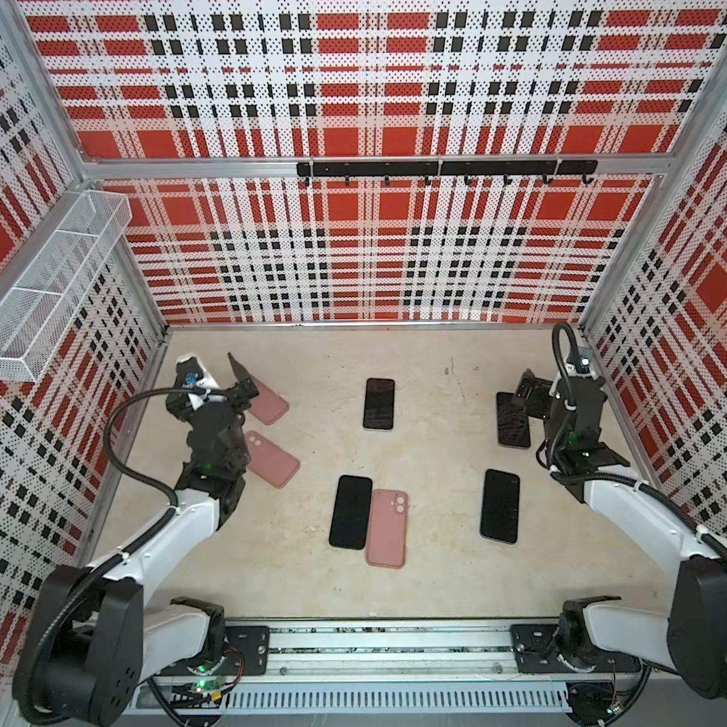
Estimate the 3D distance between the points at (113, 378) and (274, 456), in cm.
43.1
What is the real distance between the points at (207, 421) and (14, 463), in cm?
39.5
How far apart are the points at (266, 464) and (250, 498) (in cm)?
8.4
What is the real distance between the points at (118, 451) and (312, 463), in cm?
46.0
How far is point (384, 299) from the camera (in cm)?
124.8
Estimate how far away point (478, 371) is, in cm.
113.8
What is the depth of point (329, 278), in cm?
117.9
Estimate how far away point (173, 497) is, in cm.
58.0
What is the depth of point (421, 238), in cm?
108.6
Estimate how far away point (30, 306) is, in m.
0.74
